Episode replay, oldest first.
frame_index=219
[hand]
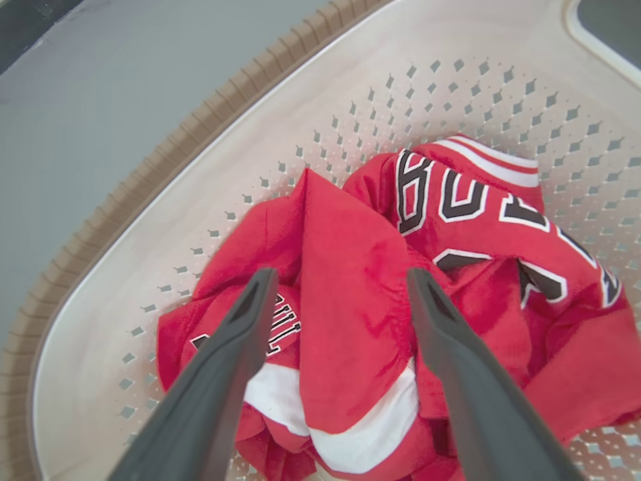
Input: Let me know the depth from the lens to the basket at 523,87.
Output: 160 millimetres
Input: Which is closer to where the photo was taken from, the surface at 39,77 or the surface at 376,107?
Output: The surface at 376,107
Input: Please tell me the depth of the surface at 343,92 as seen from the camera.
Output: 196 millimetres
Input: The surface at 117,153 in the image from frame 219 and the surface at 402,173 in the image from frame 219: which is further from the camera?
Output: The surface at 117,153 in the image from frame 219
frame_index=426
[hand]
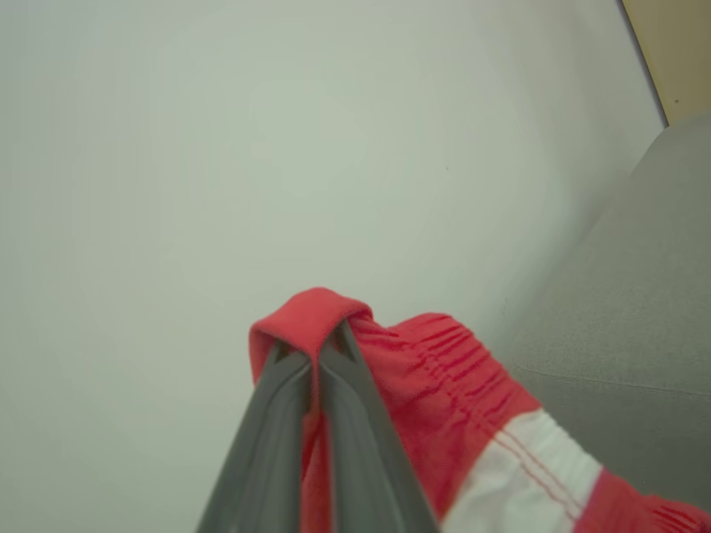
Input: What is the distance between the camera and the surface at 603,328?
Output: 549 millimetres
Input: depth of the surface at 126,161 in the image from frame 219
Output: 357 millimetres
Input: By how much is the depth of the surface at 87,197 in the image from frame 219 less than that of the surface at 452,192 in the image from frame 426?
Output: 594 millimetres
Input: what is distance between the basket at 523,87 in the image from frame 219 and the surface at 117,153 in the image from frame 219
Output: 378 millimetres
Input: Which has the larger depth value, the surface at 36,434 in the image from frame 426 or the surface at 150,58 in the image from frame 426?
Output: The surface at 150,58 in the image from frame 426
